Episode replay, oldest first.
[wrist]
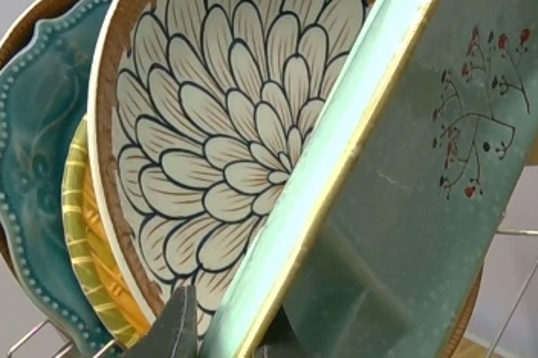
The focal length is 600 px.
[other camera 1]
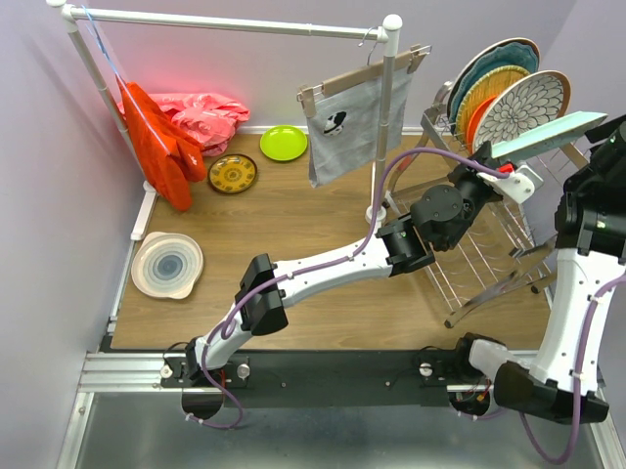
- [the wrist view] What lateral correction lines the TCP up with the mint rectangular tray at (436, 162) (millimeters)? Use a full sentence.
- Measured left/right from the fingertips, the mint rectangular tray at (436, 162) sits 60 mm right.
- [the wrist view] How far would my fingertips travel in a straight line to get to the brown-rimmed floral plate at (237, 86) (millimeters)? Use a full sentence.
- The distance separating the brown-rimmed floral plate at (237, 86) from the fingertips is 129 mm.
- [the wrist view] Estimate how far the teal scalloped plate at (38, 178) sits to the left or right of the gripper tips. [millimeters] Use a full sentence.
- Measured sideways from the fingers, the position of the teal scalloped plate at (38, 178) is 88 mm left.
